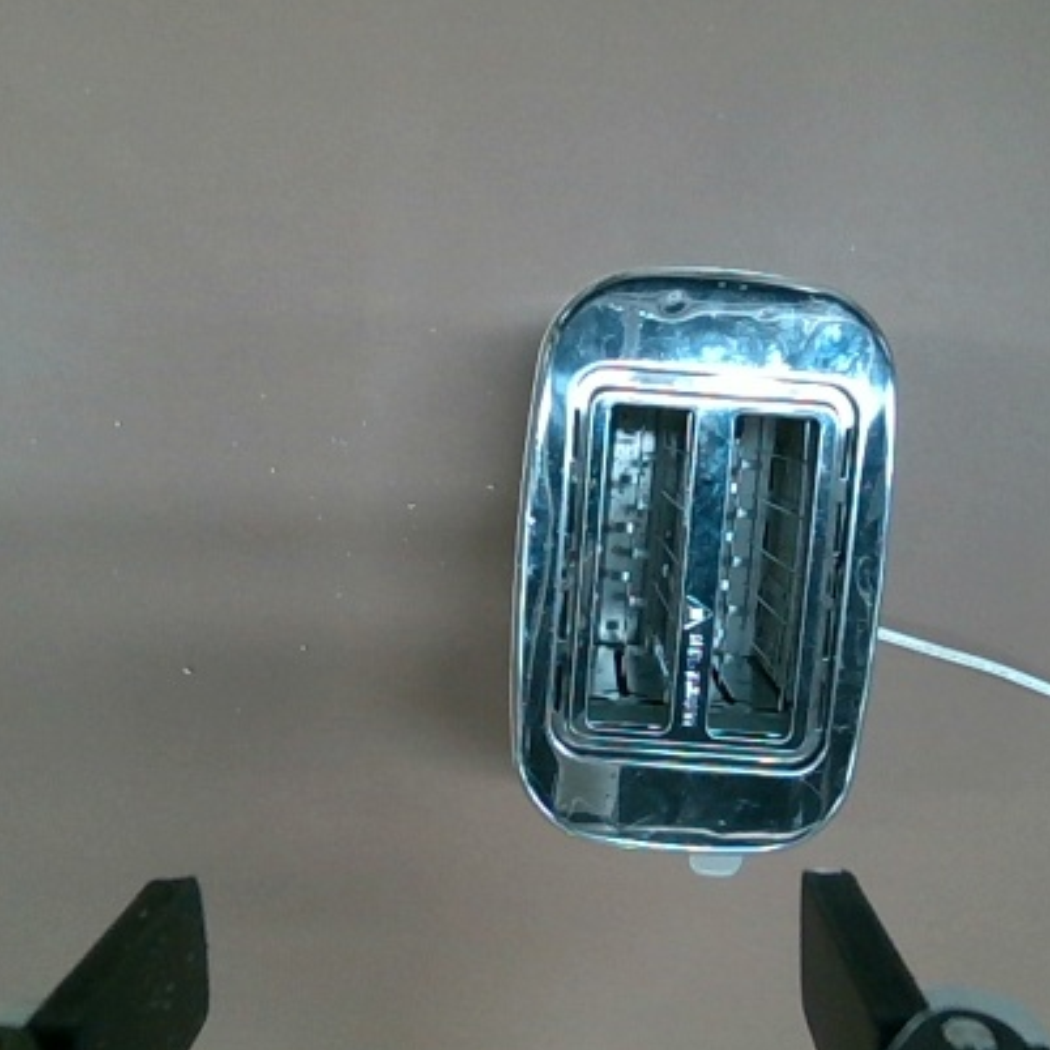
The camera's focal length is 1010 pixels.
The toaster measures 158 millimetres across.
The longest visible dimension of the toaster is 248 millimetres.
